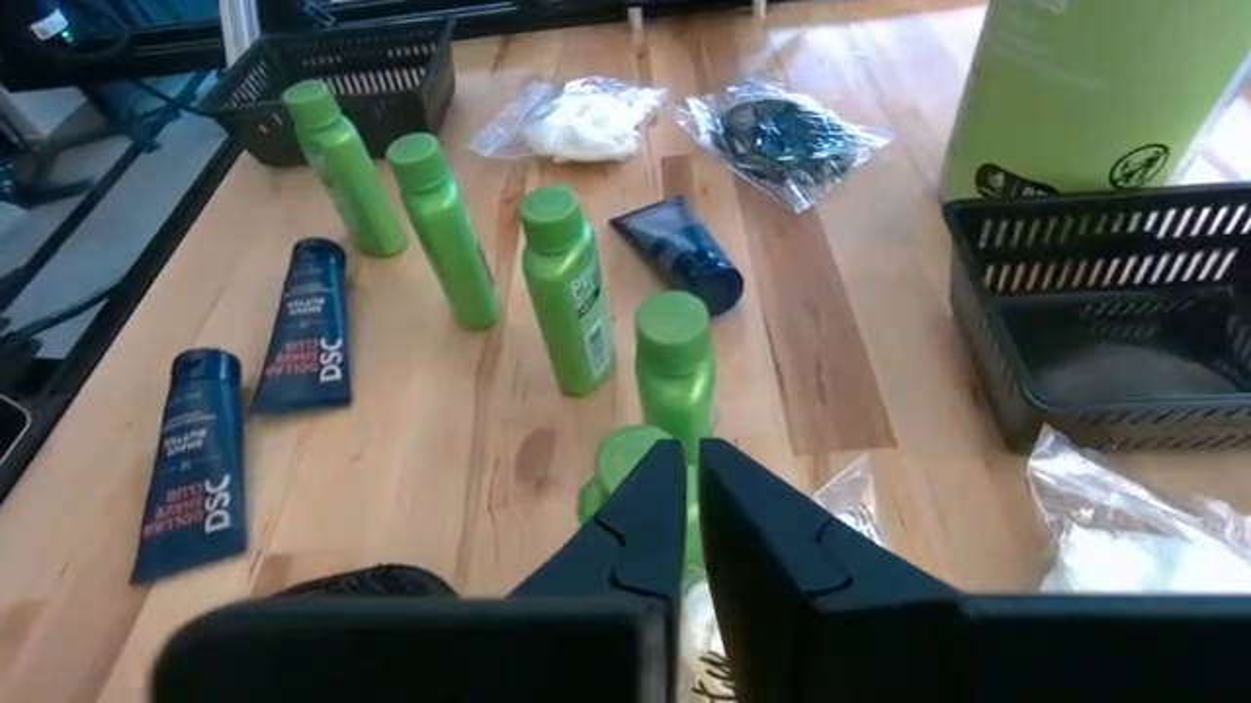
object length the green bottle seen at (x=415, y=155): 0.099 m.
object width the navy tube seen at (x=192, y=534): 0.037 m.
width of the green bottle seen at (x=415, y=155): 0.024 m.
